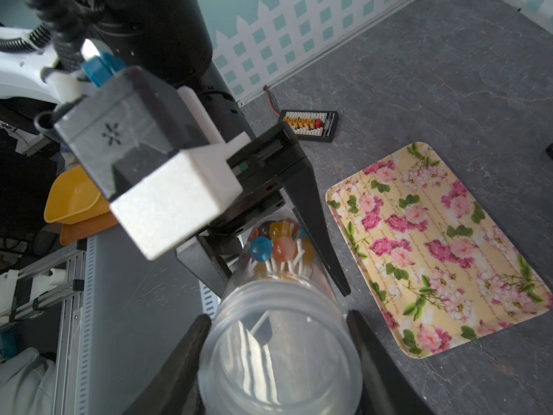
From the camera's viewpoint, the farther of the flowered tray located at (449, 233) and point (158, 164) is the flowered tray located at (449, 233).
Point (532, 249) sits 35.8 cm from the camera.
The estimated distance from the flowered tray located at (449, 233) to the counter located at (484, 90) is 28.1 cm.
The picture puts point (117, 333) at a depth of 56.9 cm.
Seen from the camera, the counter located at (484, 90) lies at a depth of 44.9 cm.
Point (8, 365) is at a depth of 67.2 cm.
